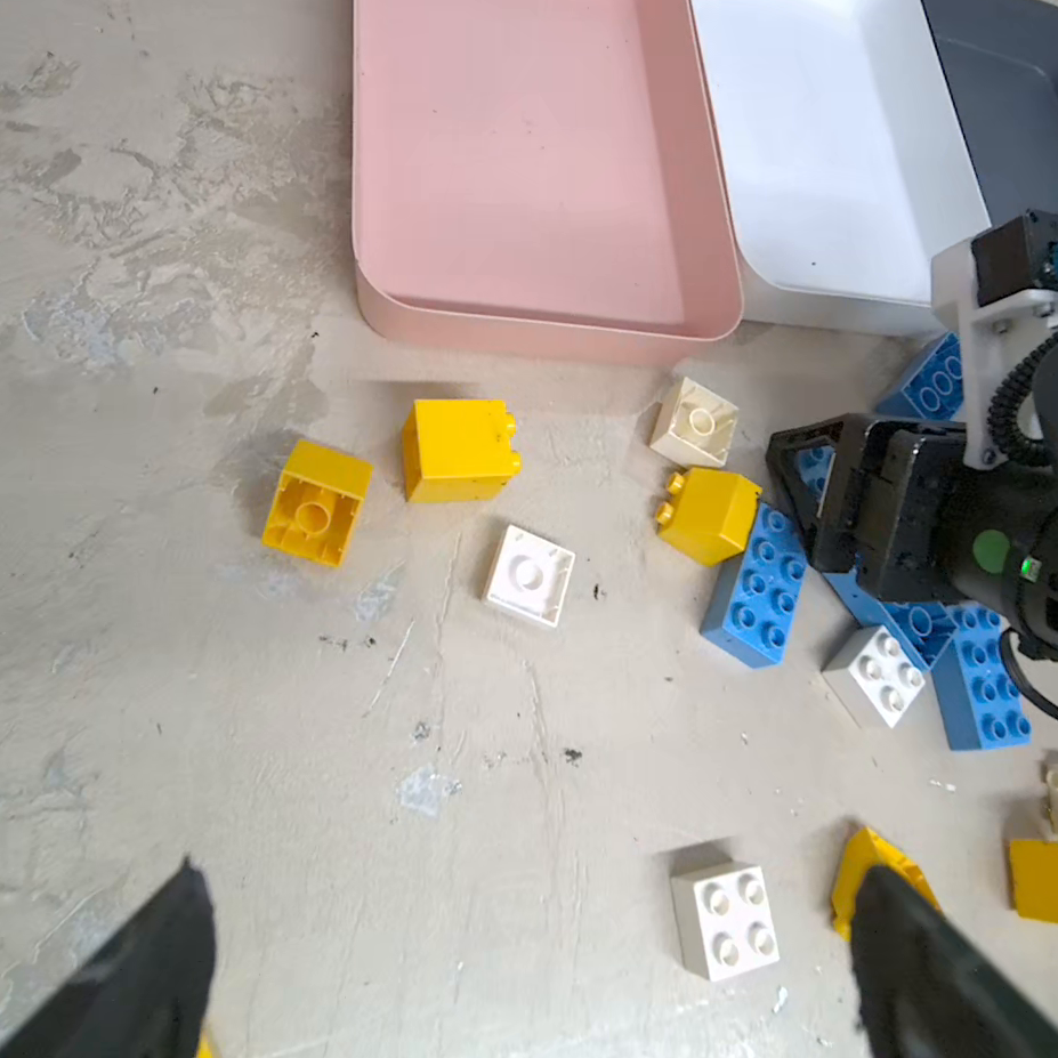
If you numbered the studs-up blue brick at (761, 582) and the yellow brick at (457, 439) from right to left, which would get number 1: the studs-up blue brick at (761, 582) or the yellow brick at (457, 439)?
the studs-up blue brick

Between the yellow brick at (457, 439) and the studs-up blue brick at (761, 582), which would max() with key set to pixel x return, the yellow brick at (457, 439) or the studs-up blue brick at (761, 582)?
the studs-up blue brick

